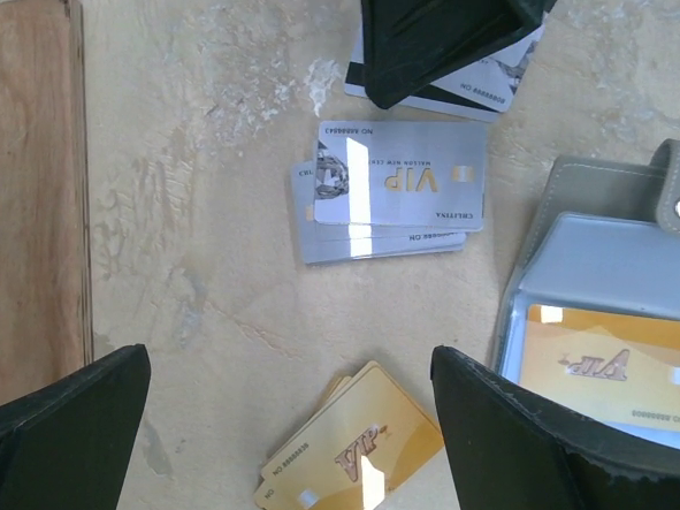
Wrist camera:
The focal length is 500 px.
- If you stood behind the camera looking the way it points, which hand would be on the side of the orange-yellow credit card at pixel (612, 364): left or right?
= right
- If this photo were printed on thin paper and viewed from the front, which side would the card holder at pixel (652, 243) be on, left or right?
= right
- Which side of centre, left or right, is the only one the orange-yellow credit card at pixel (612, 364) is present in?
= right
